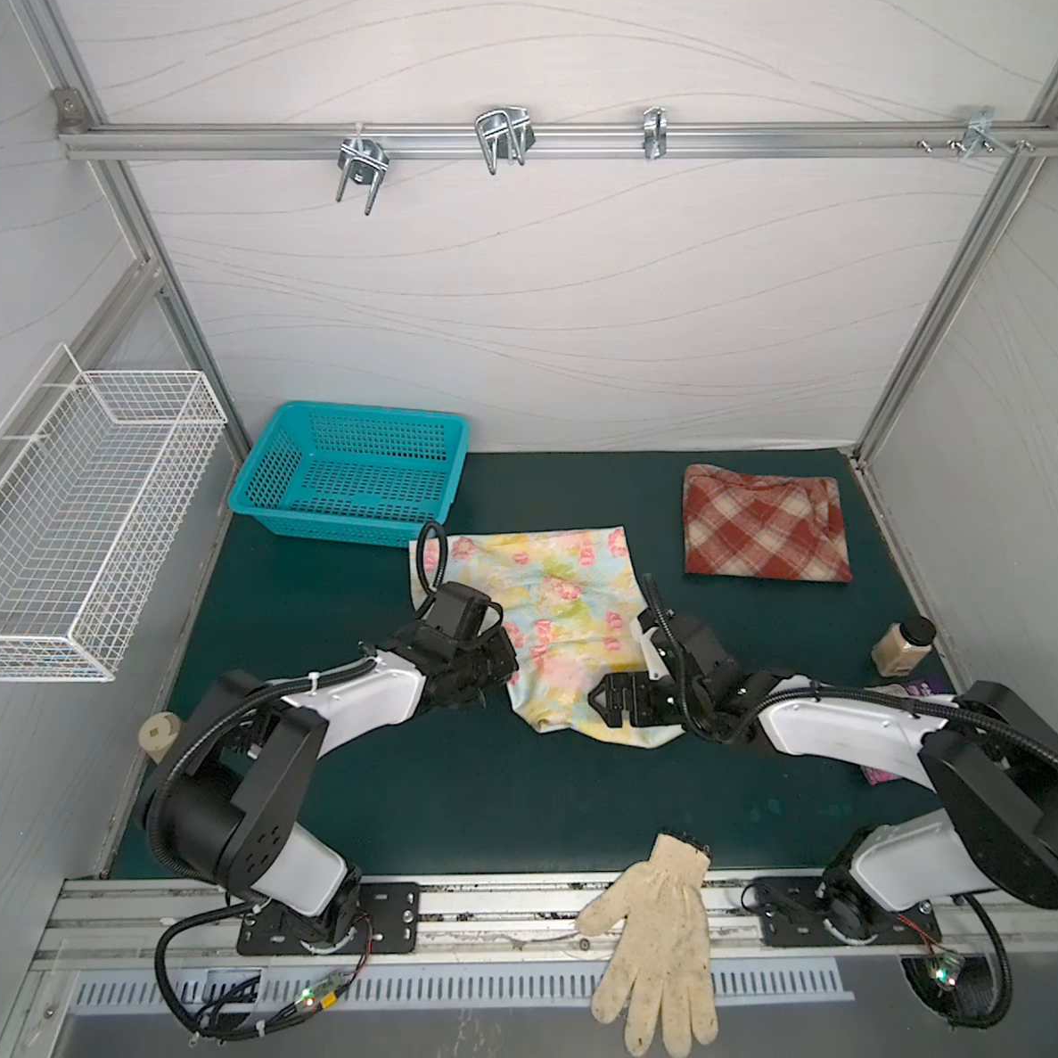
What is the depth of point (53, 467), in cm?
73.2
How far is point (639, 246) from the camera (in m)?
0.948
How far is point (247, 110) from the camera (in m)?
0.816
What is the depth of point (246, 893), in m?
0.451
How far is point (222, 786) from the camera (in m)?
0.457
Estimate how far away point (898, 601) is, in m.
1.058
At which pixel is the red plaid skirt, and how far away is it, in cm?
(761, 527), 109.9 cm
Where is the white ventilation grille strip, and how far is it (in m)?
(89, 990), 0.710 m
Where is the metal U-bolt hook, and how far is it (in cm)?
(364, 159), 80.4 cm
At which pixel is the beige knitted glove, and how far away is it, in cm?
(655, 976), 71.4 cm
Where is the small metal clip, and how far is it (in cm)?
(654, 136), 80.1 cm
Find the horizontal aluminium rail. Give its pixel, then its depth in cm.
(533, 138), 78.7 cm
